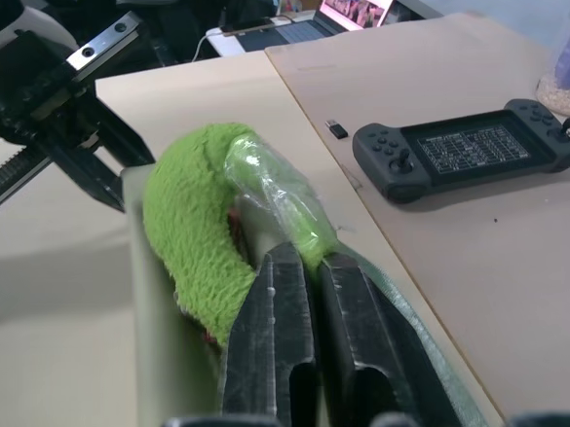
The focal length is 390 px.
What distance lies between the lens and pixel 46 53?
18.2 cm

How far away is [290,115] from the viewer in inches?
18.98

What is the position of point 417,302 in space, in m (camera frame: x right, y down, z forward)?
(0.103, 0.069, 0.300)

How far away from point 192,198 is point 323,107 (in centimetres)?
40.9

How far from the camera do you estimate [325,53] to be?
0.612 metres

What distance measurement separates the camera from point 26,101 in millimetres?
178

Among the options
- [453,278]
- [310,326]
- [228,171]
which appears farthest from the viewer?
[453,278]

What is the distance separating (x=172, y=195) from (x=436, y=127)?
367mm

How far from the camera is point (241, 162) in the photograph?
0.116 meters

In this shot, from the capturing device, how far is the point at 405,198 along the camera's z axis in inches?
14.33

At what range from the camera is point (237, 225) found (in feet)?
0.411

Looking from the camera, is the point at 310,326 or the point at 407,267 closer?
the point at 310,326

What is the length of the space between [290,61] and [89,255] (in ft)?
1.373

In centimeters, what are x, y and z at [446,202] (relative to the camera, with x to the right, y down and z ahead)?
(15.3, -1.0, 36.7)

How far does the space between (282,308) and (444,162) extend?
35.5 centimetres

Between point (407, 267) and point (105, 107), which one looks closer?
point (105, 107)

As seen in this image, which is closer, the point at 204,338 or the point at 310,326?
the point at 310,326

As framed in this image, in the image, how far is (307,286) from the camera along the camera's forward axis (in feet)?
0.249

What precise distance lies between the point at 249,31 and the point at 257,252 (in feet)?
3.479

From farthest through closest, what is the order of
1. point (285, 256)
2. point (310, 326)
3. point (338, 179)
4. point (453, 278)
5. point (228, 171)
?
point (338, 179)
point (453, 278)
point (228, 171)
point (285, 256)
point (310, 326)

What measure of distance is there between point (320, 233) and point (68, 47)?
185 millimetres

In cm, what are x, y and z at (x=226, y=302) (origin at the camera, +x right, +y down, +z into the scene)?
(-1.5, 2.2, 9.6)

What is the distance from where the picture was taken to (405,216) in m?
0.357
